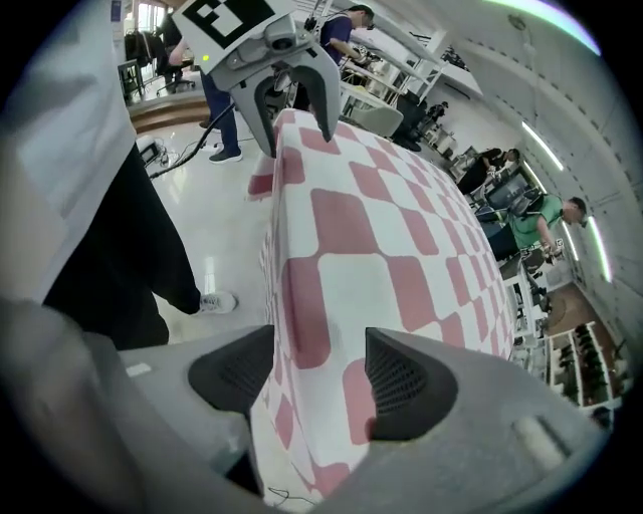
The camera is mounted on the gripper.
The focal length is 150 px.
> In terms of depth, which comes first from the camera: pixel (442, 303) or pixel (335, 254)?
pixel (335, 254)
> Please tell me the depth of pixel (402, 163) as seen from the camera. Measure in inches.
13
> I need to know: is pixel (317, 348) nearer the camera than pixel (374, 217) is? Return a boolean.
True
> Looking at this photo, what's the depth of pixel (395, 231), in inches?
7
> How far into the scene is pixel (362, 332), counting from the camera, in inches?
5
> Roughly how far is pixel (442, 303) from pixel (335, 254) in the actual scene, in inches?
7
